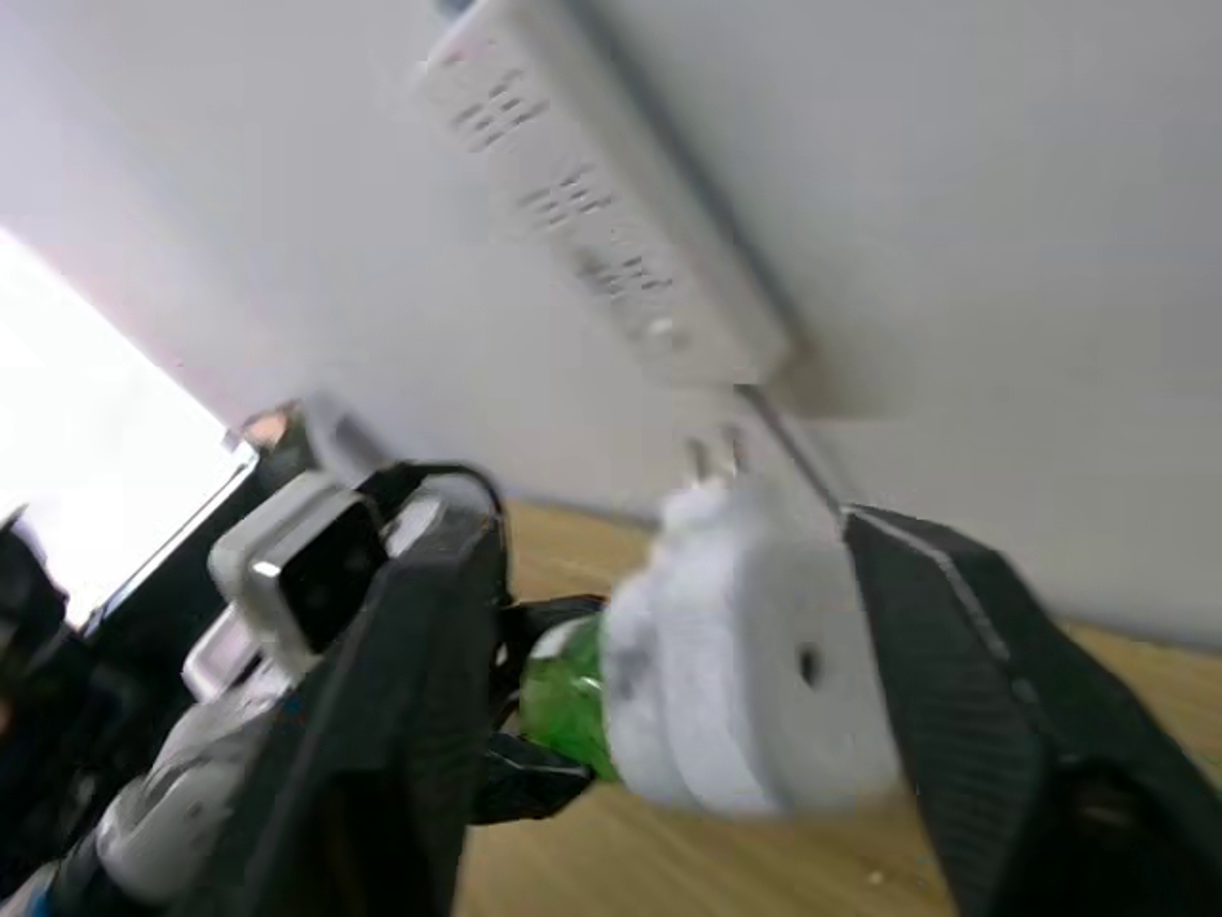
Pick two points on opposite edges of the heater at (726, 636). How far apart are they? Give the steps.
Physical size ≈ 6.3 cm
Opposite edges: (690, 485), (769, 818)
Size in the image = sqrt((769 - 690)^2 + (818 - 485)^2) = 342 px
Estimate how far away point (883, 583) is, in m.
0.093
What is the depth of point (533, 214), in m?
0.335
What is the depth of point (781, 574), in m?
0.126
